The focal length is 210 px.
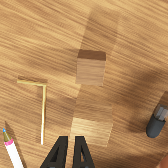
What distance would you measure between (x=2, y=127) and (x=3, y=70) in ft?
0.247

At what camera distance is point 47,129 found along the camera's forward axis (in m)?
0.252

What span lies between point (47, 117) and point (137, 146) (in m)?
0.115

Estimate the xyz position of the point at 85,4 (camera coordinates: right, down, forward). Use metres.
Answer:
(0.002, -0.070, 0.186)

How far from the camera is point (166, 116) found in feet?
0.722

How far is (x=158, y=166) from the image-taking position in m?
0.267

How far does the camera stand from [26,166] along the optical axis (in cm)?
28.3

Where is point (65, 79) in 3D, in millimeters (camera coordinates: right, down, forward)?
(-20, -4, 221)

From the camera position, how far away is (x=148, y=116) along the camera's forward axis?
234 mm

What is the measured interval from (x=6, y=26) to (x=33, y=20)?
0.088ft

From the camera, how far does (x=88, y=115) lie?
0.667 ft

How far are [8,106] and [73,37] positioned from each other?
0.111 meters

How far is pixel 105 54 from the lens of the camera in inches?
7.74

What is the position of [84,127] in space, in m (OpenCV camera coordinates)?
(0.000, 0.042, 0.202)

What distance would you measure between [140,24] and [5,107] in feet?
0.557

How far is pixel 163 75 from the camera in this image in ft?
0.689

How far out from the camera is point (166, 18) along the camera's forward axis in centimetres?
18.5
